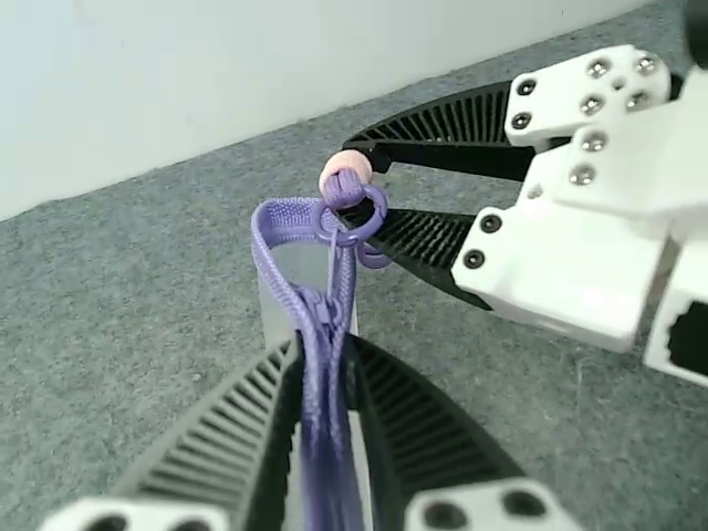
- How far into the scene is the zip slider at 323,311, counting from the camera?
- 137 millimetres
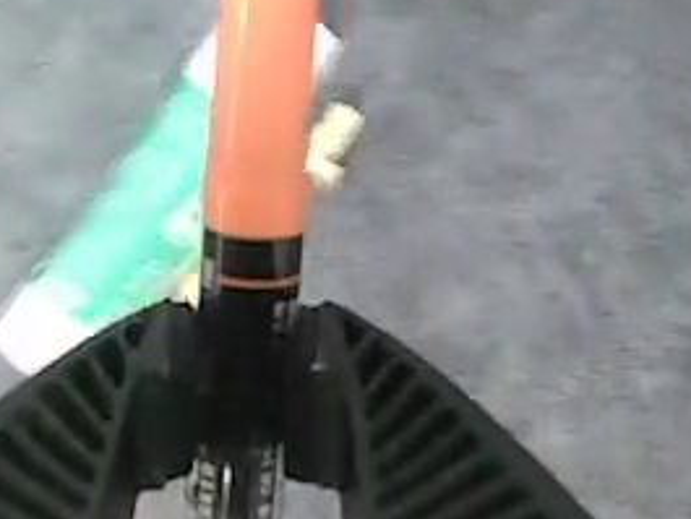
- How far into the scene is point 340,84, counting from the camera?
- 224 millimetres
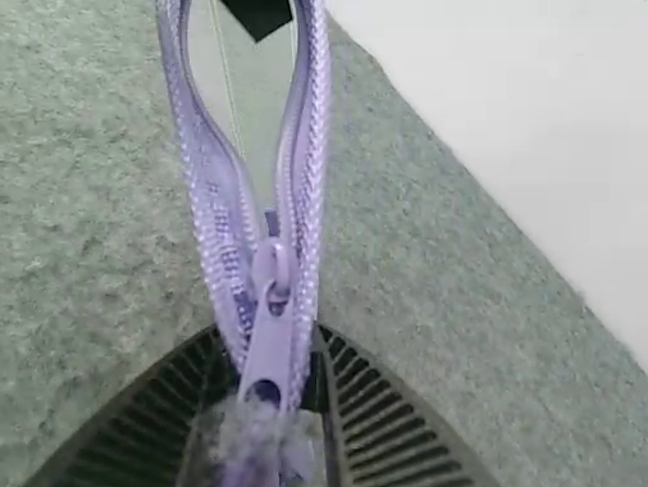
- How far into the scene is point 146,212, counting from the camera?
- 321 millimetres
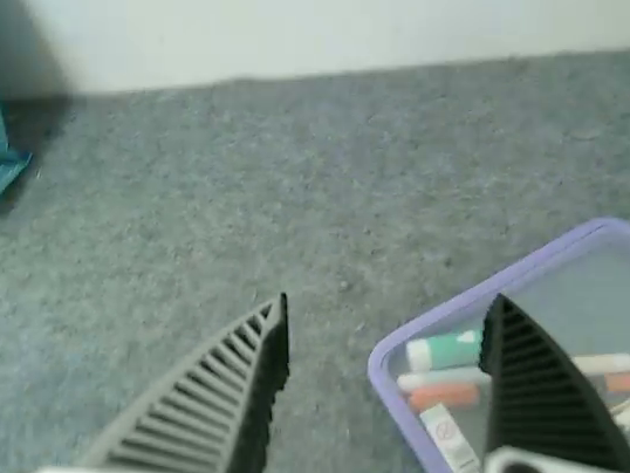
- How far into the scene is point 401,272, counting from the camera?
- 381 millimetres
